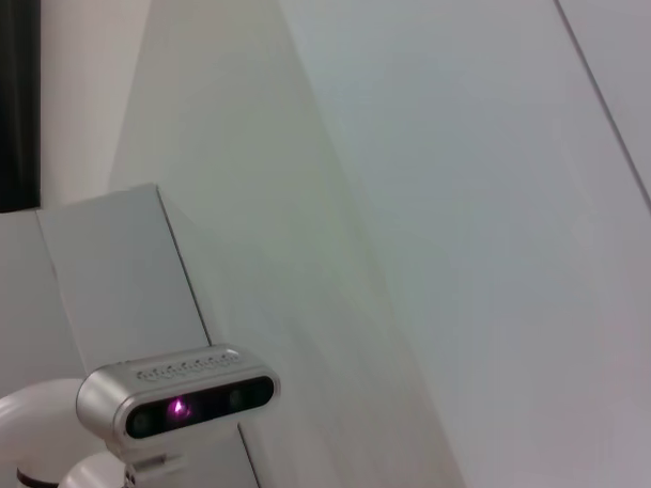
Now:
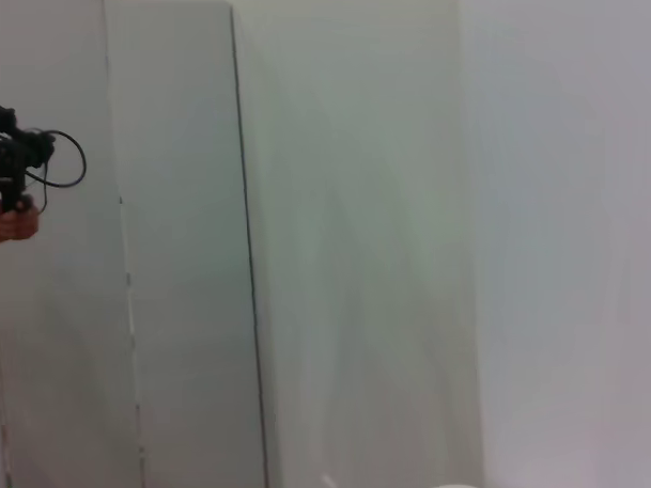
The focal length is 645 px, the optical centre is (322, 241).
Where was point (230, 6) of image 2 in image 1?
[156, 189]
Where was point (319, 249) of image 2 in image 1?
[292, 377]
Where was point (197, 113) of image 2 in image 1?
[151, 287]
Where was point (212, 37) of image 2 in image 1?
[149, 217]
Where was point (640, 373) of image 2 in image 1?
[570, 397]
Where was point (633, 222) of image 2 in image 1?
[517, 273]
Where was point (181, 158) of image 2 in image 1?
[146, 332]
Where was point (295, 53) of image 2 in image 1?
[223, 211]
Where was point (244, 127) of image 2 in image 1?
[197, 286]
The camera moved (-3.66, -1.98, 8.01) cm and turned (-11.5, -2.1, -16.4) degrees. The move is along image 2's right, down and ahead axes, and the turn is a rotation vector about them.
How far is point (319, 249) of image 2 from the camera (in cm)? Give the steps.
Match in image 1: (292, 377)
Lens distortion: small
Without the rotation = (292, 377) rotated by (11.5, 2.1, 16.4) degrees = (298, 237)
Disparity in x = 298 − 319 = -21 px
Pixels from centre = 298 − 322 = -24 px
Depth = (focal length × move right − pixels from centre × move ahead) ÷ disparity = (645 × (-3.66) − (-24) × 8.01) ÷ (-21) = (-2360.7 − (-192.24)) ÷ (-21) = -2168.46 ÷ (-21) = 103.3 cm
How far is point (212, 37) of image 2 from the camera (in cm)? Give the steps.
Match in image 1: (149, 217)
Lens distortion: small
Without the rotation = (149, 217) rotated by (11.5, 2.1, 16.4) degrees = (201, 41)
Disparity in x = 201 − 212 = -11 px
Pixels from centre = 201 − 322 = -121 px
Depth = (focal length × move right − pixels from centre × move ahead) ÷ disparity = (645 × (-3.66) − (-121) × 8.01) ÷ (-11) = (-2360.7 − (-969.21)) ÷ (-11) = -1391.49 ÷ (-11) = 126.5 cm
